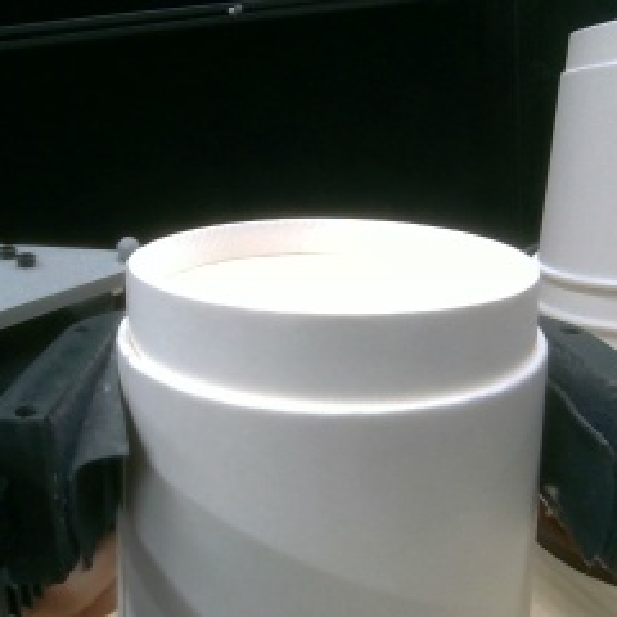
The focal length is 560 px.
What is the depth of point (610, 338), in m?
0.215
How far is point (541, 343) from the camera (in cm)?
7.8
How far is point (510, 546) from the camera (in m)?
0.074
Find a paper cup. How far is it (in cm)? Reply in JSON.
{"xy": [332, 492], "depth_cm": 6.4}
